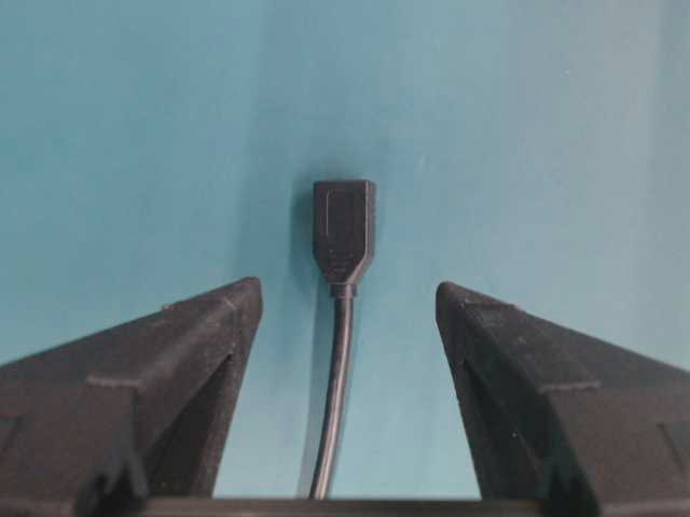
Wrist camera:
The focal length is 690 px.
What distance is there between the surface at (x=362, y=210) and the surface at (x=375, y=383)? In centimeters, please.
Approximately 5.9cm.
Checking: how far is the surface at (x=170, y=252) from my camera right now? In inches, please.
Looks like 8.9in.
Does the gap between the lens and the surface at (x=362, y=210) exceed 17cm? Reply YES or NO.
YES
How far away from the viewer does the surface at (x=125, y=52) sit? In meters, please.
0.224m.
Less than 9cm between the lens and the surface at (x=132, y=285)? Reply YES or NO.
NO
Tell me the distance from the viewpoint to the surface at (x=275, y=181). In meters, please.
Roughly 0.226m.
